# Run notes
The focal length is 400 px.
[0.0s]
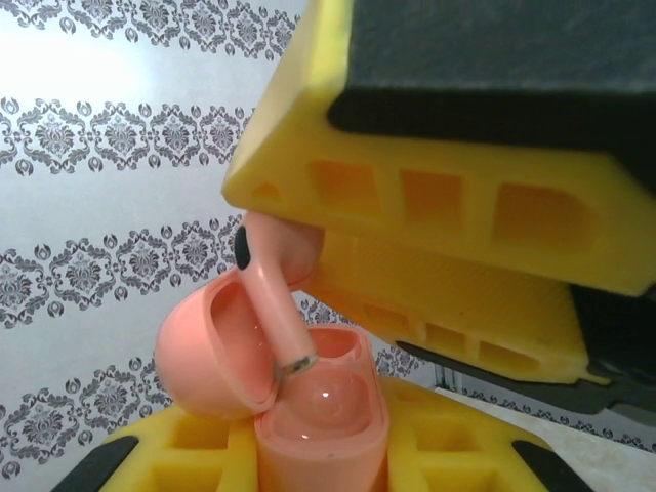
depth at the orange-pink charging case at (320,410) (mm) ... 65
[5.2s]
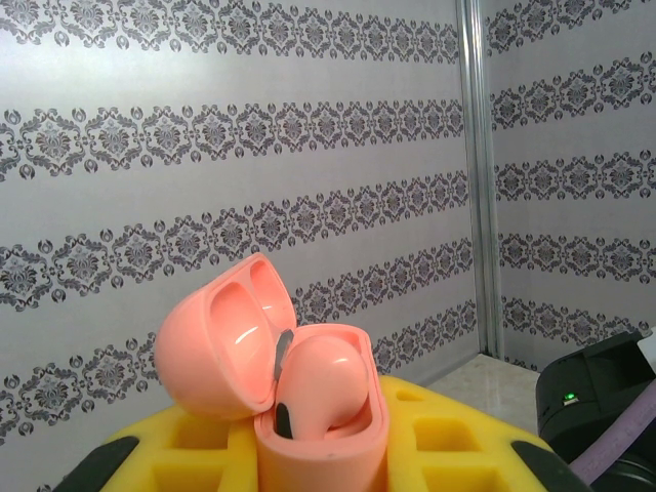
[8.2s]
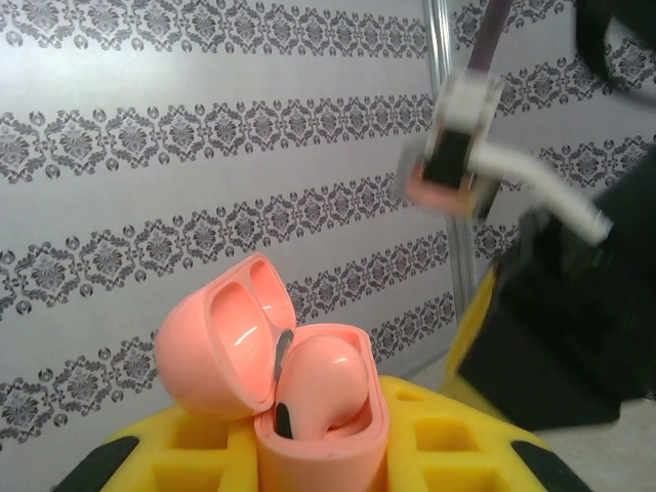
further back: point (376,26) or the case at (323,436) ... point (376,26)
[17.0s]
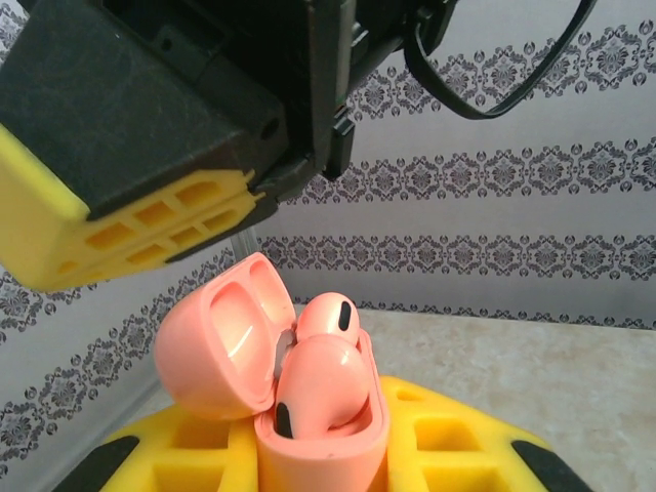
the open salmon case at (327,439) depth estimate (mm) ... 62
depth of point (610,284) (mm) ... 584
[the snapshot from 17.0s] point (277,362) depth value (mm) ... 74
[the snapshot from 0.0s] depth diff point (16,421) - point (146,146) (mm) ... -74
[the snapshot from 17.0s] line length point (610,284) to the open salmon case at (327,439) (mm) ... 672
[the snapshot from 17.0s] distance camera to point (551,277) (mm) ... 613
